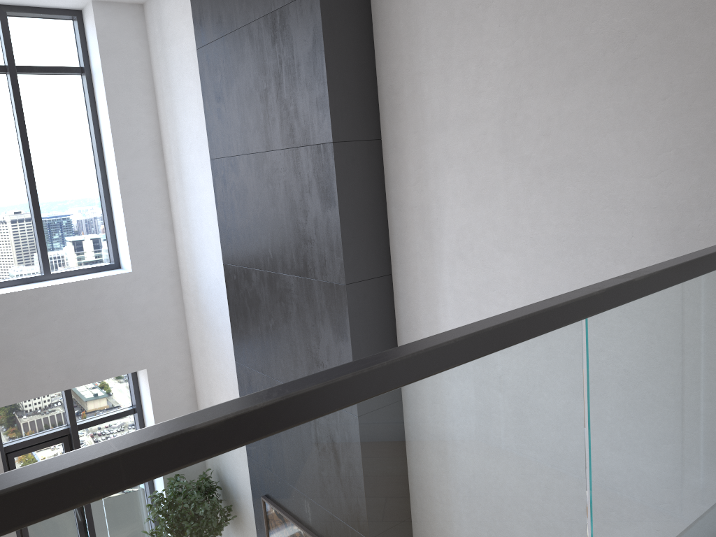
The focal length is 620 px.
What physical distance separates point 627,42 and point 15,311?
198 inches

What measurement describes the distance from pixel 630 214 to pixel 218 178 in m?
2.82

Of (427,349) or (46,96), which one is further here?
(46,96)

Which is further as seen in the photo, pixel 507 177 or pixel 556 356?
pixel 507 177

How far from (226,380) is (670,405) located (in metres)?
4.51

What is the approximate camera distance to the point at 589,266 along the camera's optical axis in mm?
2440

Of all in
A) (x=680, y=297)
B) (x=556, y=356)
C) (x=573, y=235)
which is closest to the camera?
(x=556, y=356)

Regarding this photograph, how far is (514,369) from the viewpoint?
1197mm

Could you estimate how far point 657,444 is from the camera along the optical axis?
157 centimetres

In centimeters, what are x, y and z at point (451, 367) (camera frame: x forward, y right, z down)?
(106, 16, 17)

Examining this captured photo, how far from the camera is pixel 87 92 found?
5.76 meters

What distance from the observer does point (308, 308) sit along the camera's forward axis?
3594 millimetres

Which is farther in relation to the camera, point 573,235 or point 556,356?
point 573,235

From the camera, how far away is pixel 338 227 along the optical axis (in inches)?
126

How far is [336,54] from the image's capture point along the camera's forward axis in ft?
10.2

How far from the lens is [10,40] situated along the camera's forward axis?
5.34 m

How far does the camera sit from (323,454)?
3.08ft

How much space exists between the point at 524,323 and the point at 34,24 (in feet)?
19.3

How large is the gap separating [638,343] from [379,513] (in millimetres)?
807

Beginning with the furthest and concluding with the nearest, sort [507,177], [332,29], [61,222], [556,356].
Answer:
[61,222] > [332,29] > [507,177] > [556,356]

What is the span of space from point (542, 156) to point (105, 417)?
5.23 meters

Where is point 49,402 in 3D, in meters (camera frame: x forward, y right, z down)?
(5.88, -2.93, 1.27)

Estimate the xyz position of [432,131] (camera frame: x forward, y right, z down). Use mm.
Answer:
(3002, 361, -665)
